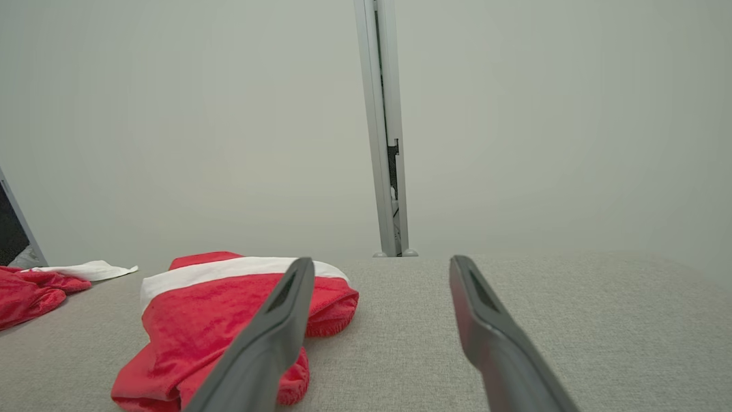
Operator: Is point (539, 31) farther from the camera than point (19, 406), or is it the other way around?
Robot: Point (539, 31).
Operator: Determine the distance from point (314, 137) to point (385, 119). Use cm.
Robot: 15.3 centimetres.
Operator: Please report the distance between the lens and point (314, 137). Use cm.
Robot: 70.4 centimetres.
Operator: How far away does point (466, 279) sit from the point where this was shot? Use cm.
Robot: 9.2 centimetres.
Operator: How far off is point (385, 119) from whoever took this picture? Use cm.
Robot: 67.8 centimetres.
